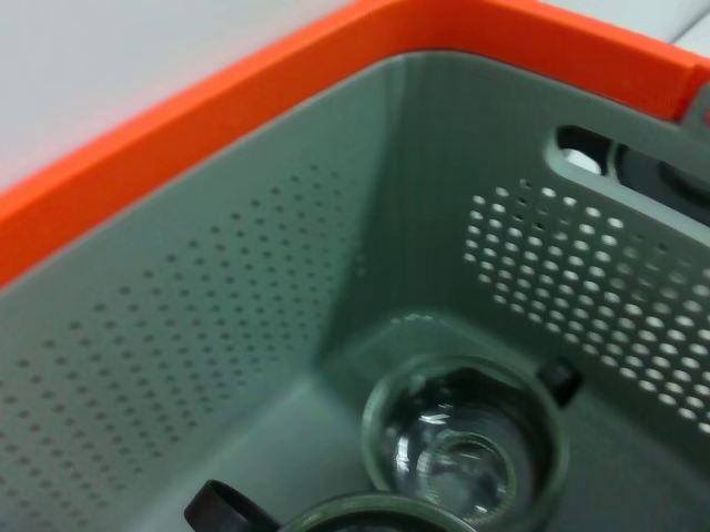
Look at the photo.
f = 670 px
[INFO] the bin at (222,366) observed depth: 306 mm.
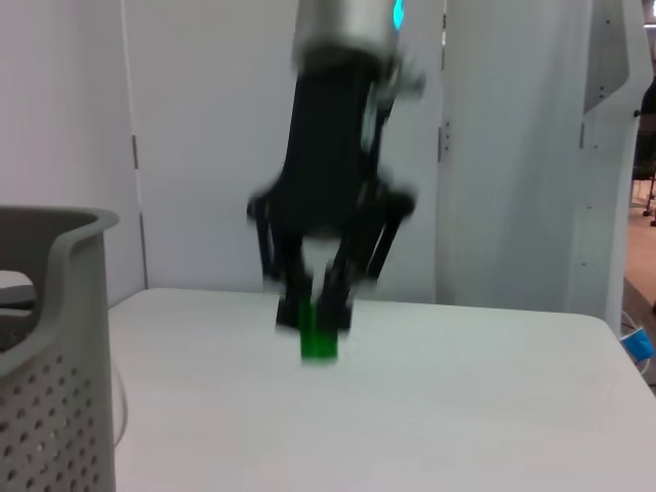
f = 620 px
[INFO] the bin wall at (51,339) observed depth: 251 mm.
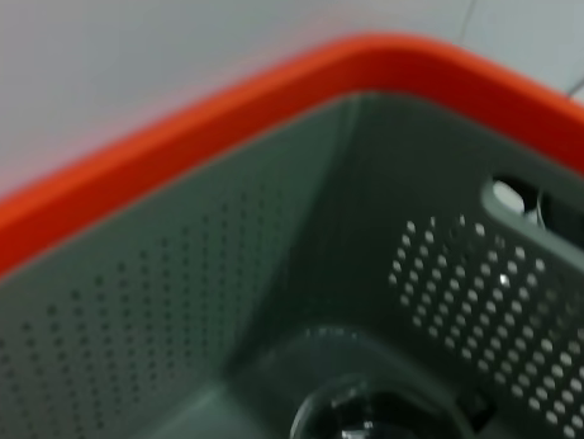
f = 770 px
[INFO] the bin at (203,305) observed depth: 347 mm.
